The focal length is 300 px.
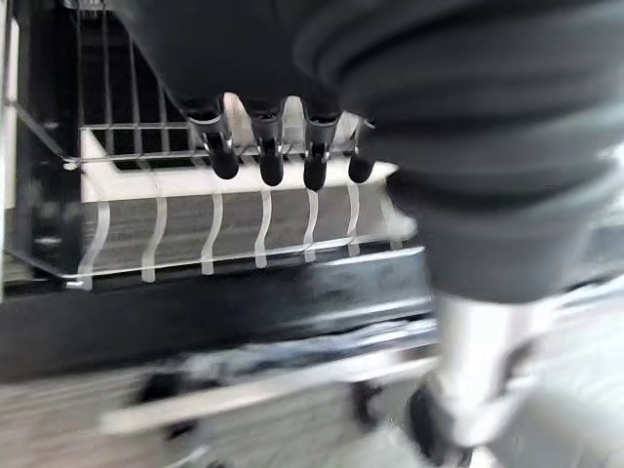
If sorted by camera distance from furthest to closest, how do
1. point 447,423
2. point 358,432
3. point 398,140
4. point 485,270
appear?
point 358,432, point 447,423, point 485,270, point 398,140

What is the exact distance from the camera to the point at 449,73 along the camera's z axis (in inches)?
2.68

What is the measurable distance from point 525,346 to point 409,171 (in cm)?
11.7

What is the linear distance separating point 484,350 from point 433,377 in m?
0.06

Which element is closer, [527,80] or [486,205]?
[527,80]

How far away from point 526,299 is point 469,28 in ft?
0.35

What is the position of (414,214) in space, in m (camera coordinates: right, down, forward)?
(0.034, -0.013, 0.108)

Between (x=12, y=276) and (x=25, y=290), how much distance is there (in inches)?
0.92

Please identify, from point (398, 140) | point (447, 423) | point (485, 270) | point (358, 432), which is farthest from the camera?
point (358, 432)

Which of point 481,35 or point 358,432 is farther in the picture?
point 358,432

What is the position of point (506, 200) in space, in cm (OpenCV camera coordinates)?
(5.5, -1.5, 9.0)

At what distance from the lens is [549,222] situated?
9.1cm

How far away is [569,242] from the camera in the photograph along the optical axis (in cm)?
9.8

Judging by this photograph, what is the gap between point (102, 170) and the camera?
0.26 meters

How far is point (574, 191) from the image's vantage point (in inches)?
3.36

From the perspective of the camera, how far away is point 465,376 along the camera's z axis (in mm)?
179

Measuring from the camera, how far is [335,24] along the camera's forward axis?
2.55 inches

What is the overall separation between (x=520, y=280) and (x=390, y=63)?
0.09m

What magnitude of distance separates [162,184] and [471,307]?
0.27m

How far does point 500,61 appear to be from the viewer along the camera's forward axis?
6.2 cm

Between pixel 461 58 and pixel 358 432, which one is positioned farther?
pixel 358 432

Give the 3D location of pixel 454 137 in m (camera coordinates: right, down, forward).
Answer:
(0.035, -0.030, 0.079)

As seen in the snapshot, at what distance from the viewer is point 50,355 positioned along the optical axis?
0.651ft
